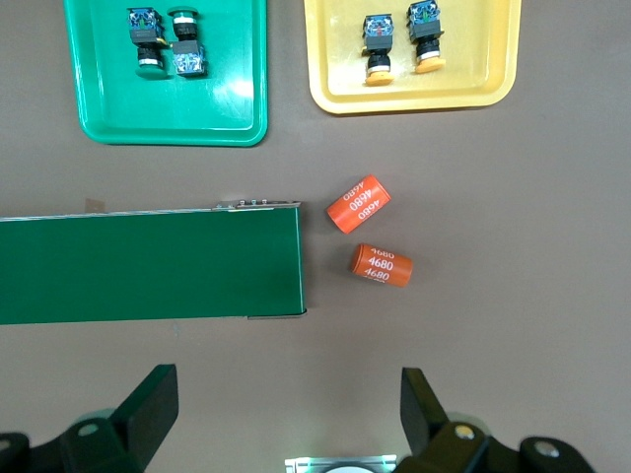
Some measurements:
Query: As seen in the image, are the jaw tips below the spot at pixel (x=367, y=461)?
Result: No.
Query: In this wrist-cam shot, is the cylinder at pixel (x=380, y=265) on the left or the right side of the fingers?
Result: Right.
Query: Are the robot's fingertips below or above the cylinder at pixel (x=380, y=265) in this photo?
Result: Below.
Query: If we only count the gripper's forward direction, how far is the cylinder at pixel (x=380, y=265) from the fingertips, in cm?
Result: 37.8 centimetres.
